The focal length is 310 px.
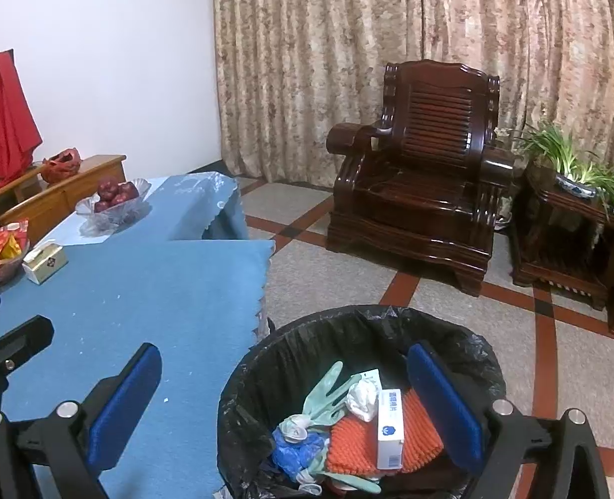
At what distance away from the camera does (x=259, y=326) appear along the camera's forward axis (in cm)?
48.5

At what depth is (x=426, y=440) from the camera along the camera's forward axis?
0.29 meters

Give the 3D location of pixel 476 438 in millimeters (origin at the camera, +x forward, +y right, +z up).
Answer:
(63, 48, -51)

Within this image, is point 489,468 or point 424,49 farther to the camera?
point 424,49

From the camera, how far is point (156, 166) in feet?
7.01

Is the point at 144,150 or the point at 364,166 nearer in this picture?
the point at 364,166

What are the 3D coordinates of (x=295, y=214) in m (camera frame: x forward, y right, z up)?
(2.004, -0.074, 0.231)

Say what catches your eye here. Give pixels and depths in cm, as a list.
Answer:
- black liner (364, 331): 44.9 cm
- orange knitted cloth (354, 445): 33.4 cm
- blue-clothed table (164, 296): 53.4 cm
- white box (390, 425): 31.0 cm

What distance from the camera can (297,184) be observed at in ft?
8.21

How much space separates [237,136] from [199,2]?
53.74 inches

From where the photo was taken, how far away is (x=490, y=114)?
4.418 ft

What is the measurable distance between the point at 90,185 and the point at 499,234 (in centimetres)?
245.8

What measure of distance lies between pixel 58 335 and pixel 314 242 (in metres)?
1.37

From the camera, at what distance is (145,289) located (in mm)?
551

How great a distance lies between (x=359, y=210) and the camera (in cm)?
140.6

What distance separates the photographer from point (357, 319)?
0.45 m

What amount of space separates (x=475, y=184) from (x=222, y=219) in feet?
4.30

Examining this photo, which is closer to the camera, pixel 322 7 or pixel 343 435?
pixel 343 435
